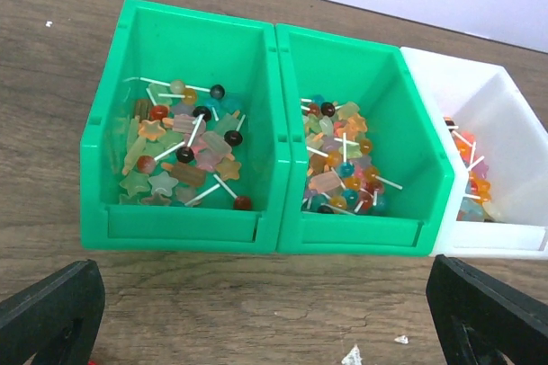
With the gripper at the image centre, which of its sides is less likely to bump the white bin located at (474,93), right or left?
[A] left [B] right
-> [A] left
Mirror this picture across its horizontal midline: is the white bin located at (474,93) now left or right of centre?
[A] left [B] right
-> [B] right
